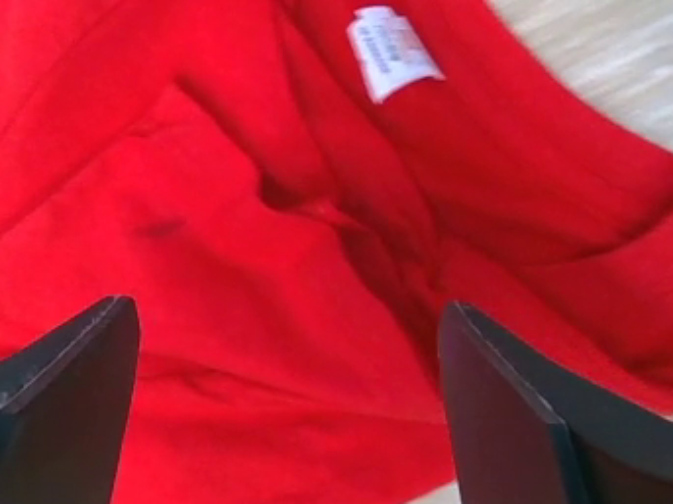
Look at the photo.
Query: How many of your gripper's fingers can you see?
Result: I can see two of my gripper's fingers.
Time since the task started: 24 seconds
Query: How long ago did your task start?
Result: My task started 24 seconds ago.
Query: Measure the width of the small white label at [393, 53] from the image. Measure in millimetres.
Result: 19
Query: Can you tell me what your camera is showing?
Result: A crumpled red piece of fabric with a small white tag lies on a pale surface, with my dark gripper fingers at the lower edges of the view.
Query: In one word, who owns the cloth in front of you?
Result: Unknown
